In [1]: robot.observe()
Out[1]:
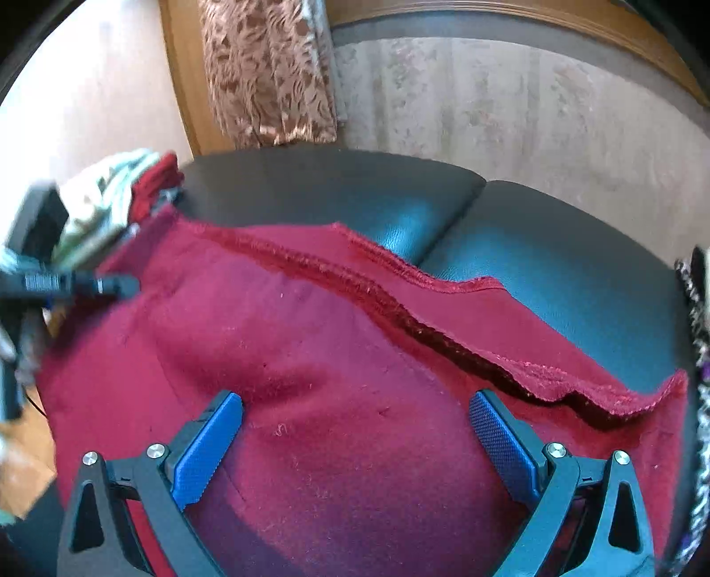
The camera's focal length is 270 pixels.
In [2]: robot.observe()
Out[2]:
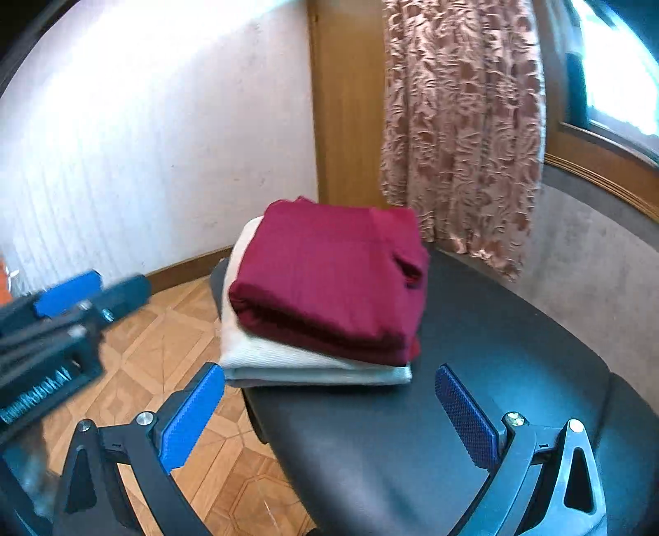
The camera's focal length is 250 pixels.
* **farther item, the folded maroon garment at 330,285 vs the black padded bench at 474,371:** black padded bench
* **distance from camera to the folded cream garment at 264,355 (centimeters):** 26.2
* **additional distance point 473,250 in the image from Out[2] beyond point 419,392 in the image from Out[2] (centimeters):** 27.5
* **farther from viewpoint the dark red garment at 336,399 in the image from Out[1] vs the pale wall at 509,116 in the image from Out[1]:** pale wall
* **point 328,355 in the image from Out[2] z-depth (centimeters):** 26.3
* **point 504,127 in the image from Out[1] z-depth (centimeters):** 37.9
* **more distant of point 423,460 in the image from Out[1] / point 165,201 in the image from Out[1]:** point 165,201 in the image from Out[1]
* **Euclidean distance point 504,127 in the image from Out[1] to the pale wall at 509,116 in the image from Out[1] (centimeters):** 2.8
